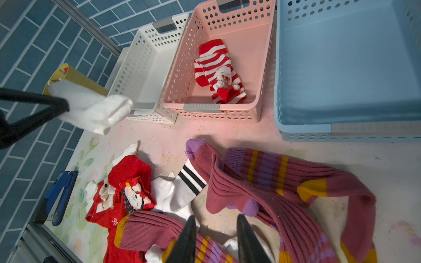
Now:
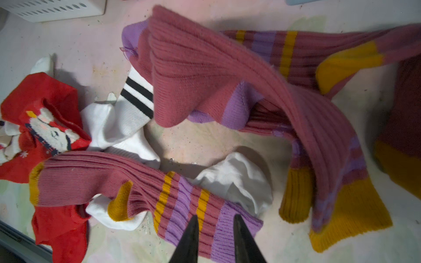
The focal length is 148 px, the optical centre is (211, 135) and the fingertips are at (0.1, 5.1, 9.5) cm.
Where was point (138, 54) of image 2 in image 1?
[195, 158]
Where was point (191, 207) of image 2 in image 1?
out of view
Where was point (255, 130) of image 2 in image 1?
[262, 219]
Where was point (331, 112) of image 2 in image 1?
[303, 219]
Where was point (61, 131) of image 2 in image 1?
[141, 196]
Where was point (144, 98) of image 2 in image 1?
[194, 180]
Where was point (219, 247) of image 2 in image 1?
out of view
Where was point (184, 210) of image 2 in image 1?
out of view
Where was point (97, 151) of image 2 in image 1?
[160, 213]
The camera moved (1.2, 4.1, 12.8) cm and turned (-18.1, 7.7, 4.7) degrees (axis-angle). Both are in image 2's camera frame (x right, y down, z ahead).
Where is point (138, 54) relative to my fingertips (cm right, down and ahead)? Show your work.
Same point in image 1: (195, 158)
Lens distortion: small, but non-square pixels can throw off triangulation
Depth by eye: about 18.2 cm
Right of the camera: about -9.0 cm
Down from the camera: about -9.3 cm
From the fingertips = (right, down, depth) - fingertips = (-9.0, -9.3, 18.2) - (0.1, 5.1, 9.5) = (-9.1, -14.4, 8.7) cm
Between the fingers? no
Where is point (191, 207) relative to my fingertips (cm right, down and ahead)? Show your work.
Same point in image 1: out of view, so can't triangulate
Depth by eye: about 16.0 cm
Right of the camera: about -2.3 cm
Down from the camera: about 7.2 cm
From the fingertips = (right, down, depth) - fingertips = (-2.3, 7.2, 16.0) - (0.1, 5.1, 9.5) = (-2.4, 2.1, 6.5) cm
Between the fingers? no
